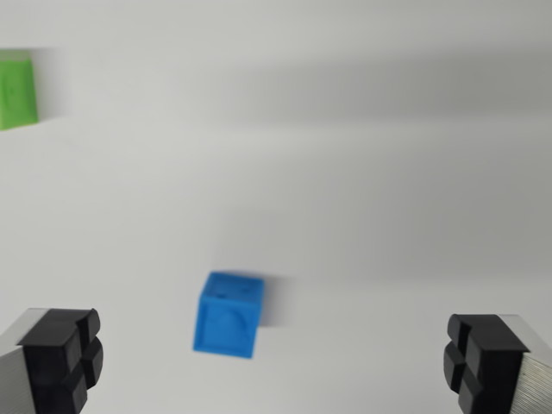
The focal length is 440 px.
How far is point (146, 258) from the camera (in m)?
0.417
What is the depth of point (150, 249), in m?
0.415
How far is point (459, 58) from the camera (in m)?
0.365
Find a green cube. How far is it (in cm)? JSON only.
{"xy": [18, 99], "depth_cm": 35.4}
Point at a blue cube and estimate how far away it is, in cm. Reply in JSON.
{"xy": [230, 301], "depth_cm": 37.4}
